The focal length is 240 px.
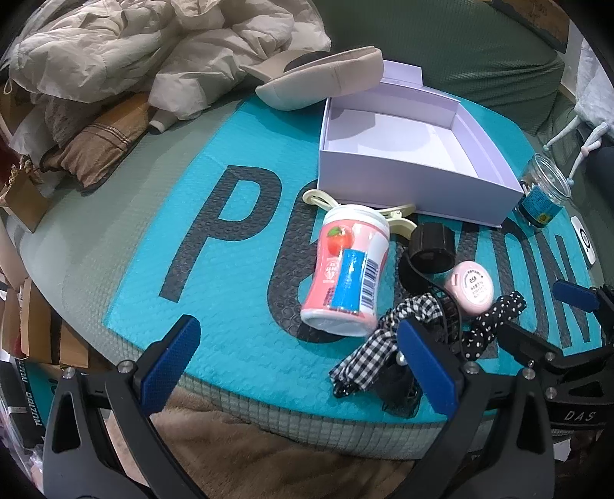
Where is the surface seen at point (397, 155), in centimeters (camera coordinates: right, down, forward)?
(12.2, -11.5, 26.4)

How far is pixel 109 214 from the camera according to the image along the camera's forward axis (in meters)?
0.253

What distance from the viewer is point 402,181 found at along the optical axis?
19.1cm

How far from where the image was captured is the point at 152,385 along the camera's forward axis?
6.1 centimetres

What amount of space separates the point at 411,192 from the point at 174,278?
0.231 meters

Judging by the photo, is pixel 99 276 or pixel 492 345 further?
pixel 99 276

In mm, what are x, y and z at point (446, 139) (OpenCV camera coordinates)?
(230, -170, 292)

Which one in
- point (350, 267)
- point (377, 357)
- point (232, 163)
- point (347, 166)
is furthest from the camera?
point (232, 163)

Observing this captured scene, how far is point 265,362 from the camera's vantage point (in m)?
0.155

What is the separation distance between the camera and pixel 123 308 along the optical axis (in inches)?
6.93

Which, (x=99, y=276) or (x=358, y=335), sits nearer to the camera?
(x=358, y=335)

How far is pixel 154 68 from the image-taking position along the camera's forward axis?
303 mm

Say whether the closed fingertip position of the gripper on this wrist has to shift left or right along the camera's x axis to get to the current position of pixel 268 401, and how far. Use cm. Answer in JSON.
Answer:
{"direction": "left", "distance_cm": 2.2}

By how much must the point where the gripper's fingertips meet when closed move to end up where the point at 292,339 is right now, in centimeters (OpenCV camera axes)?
(-0.5, 3.3, 3.3)

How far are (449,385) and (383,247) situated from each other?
112 mm

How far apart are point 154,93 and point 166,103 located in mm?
44

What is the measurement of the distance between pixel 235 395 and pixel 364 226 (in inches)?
6.21

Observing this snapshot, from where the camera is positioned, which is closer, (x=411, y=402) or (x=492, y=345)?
(x=411, y=402)

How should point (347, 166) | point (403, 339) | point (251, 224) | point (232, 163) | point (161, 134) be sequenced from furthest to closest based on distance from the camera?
point (161, 134), point (232, 163), point (251, 224), point (347, 166), point (403, 339)

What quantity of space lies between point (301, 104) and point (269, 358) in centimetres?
29.3

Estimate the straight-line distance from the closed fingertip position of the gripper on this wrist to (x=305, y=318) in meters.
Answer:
0.018

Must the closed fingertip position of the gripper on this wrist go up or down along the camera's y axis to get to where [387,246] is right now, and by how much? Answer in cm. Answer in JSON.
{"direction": "up", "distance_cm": 3.5}

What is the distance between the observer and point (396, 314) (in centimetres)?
14.1

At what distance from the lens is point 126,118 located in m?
0.309

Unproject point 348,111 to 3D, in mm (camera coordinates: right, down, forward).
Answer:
(77, -215, 327)

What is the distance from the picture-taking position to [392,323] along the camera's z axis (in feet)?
0.448

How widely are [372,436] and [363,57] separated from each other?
386 millimetres
